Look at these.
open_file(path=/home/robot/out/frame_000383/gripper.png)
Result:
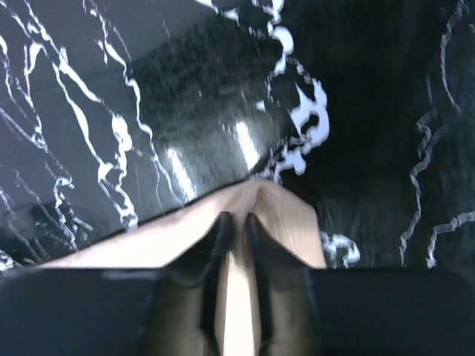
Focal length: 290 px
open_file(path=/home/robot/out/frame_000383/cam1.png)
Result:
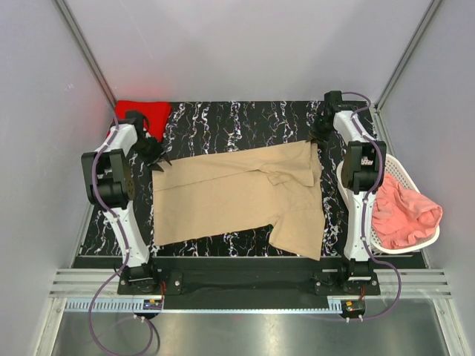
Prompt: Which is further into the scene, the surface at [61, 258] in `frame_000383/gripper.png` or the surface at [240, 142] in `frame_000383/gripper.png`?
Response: surface at [61, 258] in `frame_000383/gripper.png`

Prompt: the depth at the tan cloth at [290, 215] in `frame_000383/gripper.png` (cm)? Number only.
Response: 14.9

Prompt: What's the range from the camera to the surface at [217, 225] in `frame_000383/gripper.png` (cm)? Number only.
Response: 12.3

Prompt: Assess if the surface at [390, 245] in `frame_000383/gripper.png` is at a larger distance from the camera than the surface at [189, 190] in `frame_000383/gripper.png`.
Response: No.

